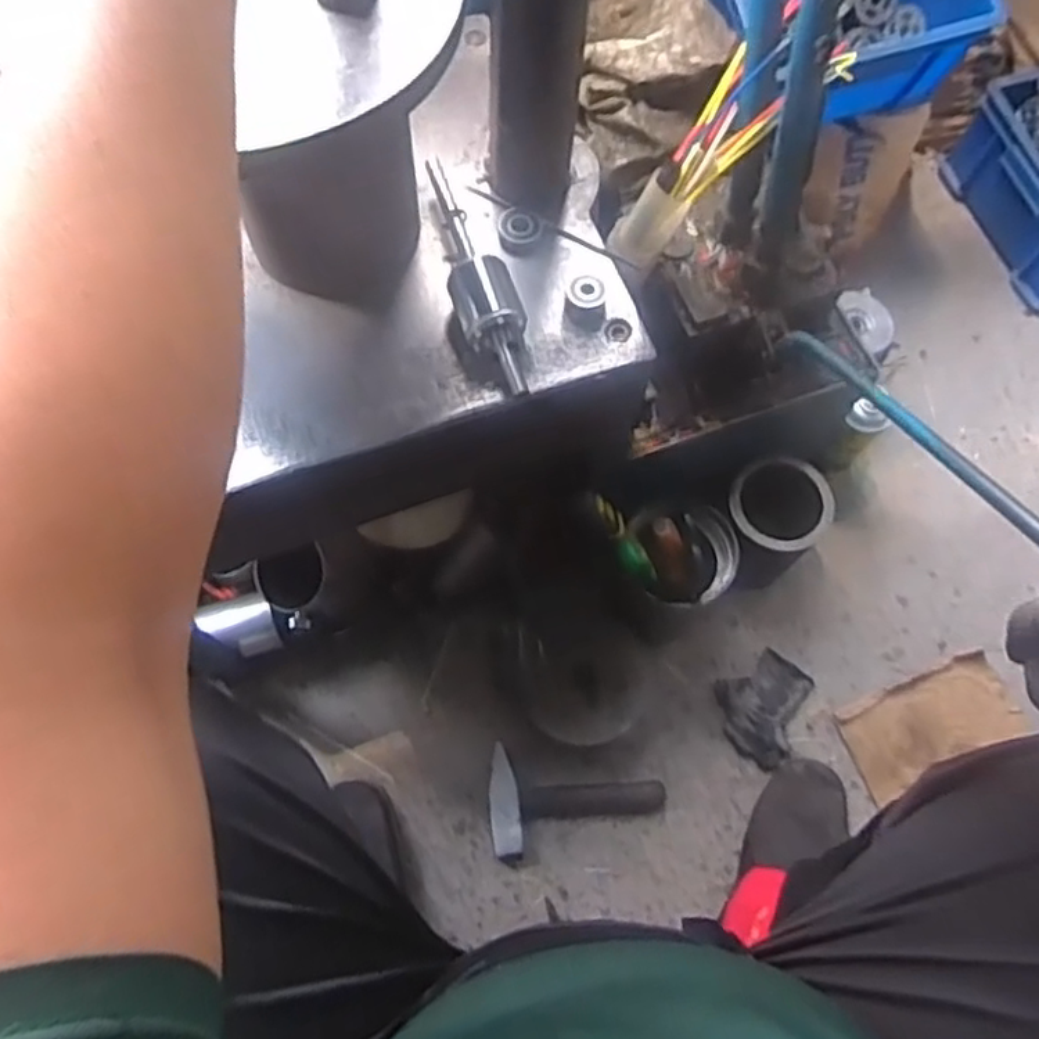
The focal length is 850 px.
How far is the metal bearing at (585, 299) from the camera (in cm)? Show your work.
Edge pixels: (586, 275), (586, 331)
True span ~ 4.2 cm
Apparent span = 331 - 275 = 56 px
Depth = focal length * true span / apparent span = 850 * 4.2 / 56 = 63.8 cm
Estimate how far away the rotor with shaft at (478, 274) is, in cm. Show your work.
Edge pixels: (434, 158), (519, 395)
True span ~ 18.8 cm
Apparent span = sqrt((519 - 434)**2 + (395 - 158)**2) = 252 px
Depth = focal length * true span / apparent span = 850 * 18.8 / 252 = 63.4 cm
